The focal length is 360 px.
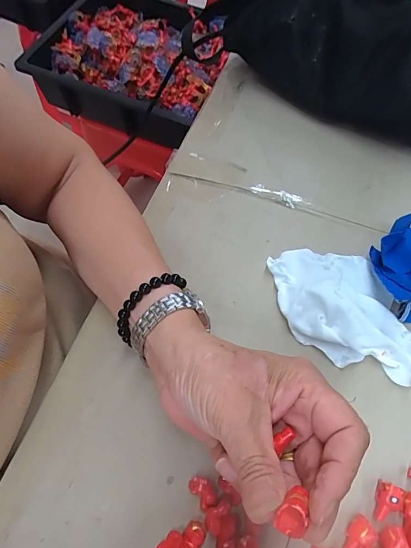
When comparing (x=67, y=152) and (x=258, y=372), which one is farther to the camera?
(x=67, y=152)

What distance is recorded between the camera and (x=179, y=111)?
0.639m

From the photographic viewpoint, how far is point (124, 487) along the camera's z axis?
0.246m

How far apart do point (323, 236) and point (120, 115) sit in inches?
20.64

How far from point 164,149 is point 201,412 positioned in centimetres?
63.0

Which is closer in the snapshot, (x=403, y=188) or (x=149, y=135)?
(x=403, y=188)

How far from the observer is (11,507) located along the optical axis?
24.3cm

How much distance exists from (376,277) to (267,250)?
9.7 cm

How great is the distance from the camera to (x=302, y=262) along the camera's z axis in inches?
11.99

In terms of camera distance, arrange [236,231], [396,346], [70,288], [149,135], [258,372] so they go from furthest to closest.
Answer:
[149,135] > [70,288] > [236,231] > [396,346] > [258,372]

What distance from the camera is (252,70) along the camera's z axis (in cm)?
42.7

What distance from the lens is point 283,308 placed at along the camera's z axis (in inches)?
11.40

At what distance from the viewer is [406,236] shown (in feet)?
1.020

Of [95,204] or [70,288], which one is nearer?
[95,204]

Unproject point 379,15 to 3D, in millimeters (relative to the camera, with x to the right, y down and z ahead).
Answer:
(158, -232, 335)

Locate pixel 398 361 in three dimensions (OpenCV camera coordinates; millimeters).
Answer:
(150, 68, 268)

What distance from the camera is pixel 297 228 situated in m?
0.333

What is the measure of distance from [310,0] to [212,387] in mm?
364

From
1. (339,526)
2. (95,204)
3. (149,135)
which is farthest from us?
(149,135)

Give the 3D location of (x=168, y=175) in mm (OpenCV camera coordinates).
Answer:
(-36, -99, 376)

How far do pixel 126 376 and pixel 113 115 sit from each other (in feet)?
1.913

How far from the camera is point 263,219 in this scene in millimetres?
339

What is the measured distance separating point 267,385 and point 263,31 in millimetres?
364
